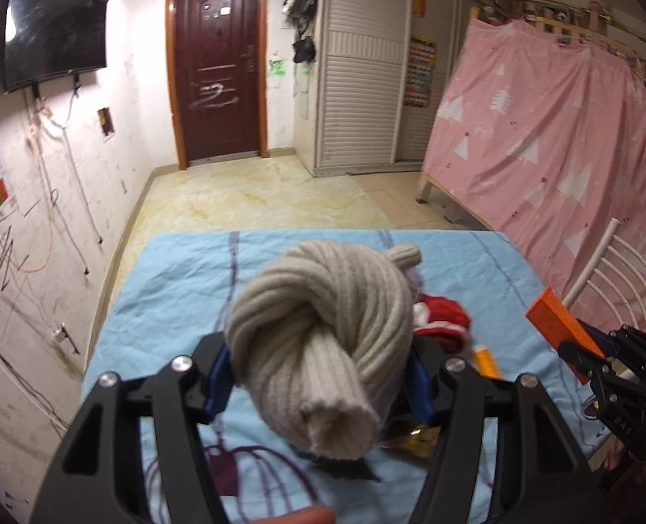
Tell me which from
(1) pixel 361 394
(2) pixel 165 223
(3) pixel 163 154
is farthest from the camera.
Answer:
(3) pixel 163 154

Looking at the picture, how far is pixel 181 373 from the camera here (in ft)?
0.223

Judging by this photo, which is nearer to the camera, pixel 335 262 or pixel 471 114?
pixel 335 262

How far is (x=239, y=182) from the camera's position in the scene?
205.9 cm

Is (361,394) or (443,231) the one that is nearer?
(361,394)

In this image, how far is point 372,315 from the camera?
0.081 m

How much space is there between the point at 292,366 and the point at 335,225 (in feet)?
5.337

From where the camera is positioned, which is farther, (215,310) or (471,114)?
(471,114)

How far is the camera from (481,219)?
55.93 inches

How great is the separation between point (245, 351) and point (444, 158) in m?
1.888

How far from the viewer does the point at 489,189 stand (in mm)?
1329

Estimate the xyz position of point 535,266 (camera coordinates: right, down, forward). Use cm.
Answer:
(111.5, 3.7, 108.7)

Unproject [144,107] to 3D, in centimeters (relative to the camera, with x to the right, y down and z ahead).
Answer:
(-157.9, -134.5, 169.8)

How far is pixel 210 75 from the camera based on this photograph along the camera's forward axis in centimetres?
179.5

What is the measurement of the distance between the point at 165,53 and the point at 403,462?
2686 millimetres

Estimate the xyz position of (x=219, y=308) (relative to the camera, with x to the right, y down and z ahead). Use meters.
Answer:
(-0.107, 0.049, 0.262)

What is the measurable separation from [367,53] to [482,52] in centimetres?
87.4

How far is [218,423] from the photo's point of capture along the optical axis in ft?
0.574

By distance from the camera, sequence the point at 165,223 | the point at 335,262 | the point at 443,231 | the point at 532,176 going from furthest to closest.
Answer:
the point at 165,223, the point at 532,176, the point at 443,231, the point at 335,262

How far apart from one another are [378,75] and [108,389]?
2.289m

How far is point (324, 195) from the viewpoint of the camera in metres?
1.955

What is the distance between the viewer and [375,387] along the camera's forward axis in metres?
0.075

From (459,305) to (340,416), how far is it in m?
0.239
